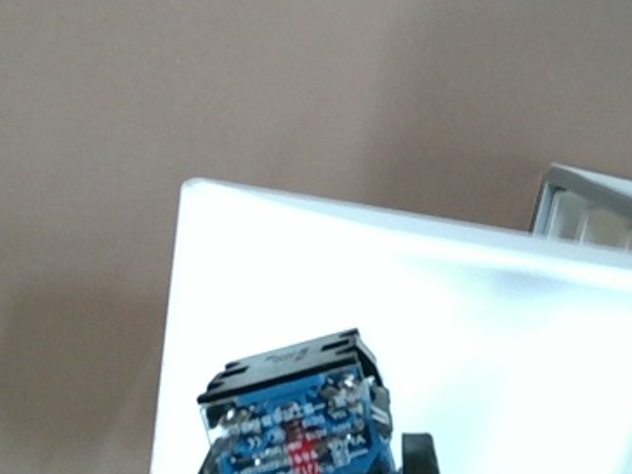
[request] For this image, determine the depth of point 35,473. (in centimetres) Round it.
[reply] 56 cm
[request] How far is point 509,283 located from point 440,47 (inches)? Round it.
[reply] 8 in
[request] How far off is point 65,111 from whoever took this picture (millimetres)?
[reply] 491 mm
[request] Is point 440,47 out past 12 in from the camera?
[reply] Yep
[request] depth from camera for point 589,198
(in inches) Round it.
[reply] 15 in
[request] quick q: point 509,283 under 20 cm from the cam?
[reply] Nope
